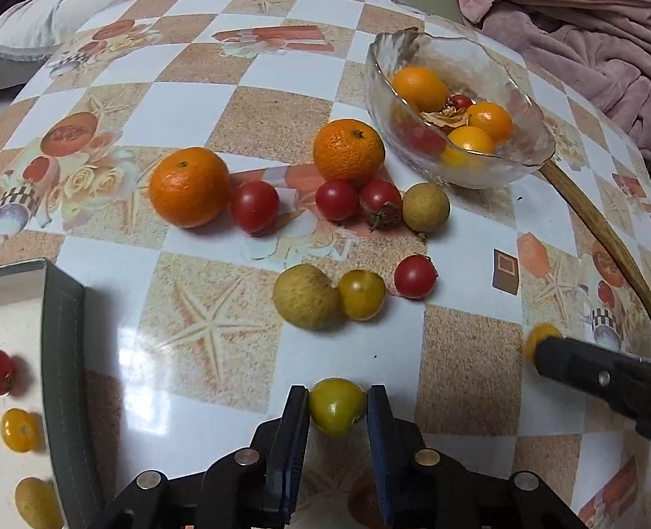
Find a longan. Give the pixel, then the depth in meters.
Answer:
[305,295], 0.123 meters

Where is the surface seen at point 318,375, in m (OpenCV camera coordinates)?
(-0.003, 0.048, 0.134)

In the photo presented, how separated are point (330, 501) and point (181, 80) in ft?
0.888

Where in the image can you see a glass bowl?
(515,168)

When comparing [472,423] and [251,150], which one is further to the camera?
[251,150]

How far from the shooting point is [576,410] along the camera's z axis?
14.6cm

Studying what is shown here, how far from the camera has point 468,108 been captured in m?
0.188

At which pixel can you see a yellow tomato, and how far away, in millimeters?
[362,294], 132 millimeters

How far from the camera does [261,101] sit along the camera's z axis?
191 millimetres

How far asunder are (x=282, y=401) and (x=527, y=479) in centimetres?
10.0

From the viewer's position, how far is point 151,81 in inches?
7.45

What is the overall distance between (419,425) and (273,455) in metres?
0.085

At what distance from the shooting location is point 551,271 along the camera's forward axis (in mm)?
180

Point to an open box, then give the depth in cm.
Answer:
(61,352), 10.2 cm

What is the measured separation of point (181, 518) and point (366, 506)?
9.0cm

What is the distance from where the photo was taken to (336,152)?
15.1cm

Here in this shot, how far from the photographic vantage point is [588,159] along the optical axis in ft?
0.821

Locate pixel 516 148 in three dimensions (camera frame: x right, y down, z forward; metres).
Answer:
(0.128, -0.084, 0.185)

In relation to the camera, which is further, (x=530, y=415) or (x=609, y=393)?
(x=530, y=415)

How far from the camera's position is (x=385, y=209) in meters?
0.152

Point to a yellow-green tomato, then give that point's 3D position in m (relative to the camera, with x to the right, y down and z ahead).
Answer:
[337, 406], at (0.004, 0.049, 0.105)

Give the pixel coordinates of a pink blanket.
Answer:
(589, 41)

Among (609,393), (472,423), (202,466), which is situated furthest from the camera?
(472,423)
